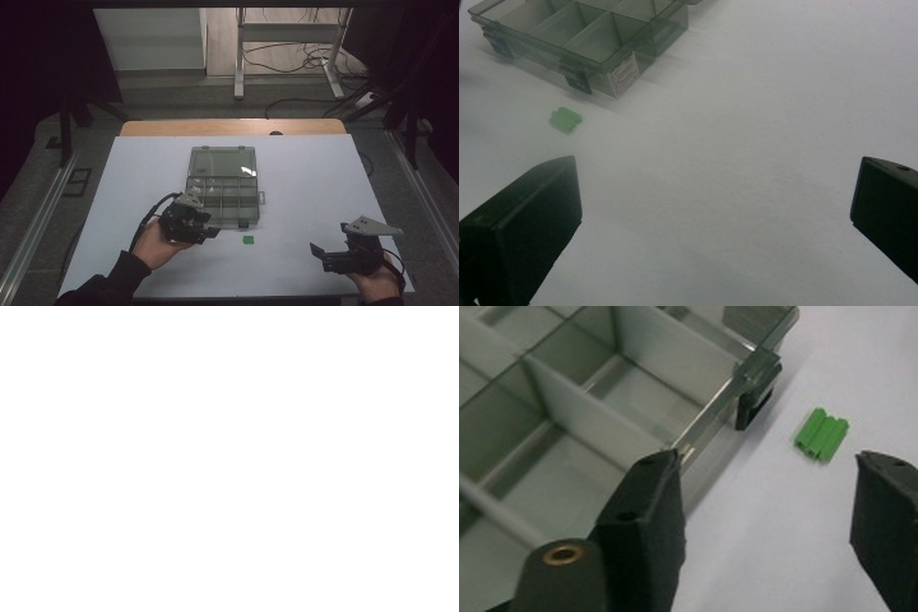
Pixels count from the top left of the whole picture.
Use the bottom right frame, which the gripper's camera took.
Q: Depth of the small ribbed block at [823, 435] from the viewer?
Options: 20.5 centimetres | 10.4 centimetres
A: 20.5 centimetres
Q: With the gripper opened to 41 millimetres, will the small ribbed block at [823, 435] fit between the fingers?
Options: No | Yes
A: Yes
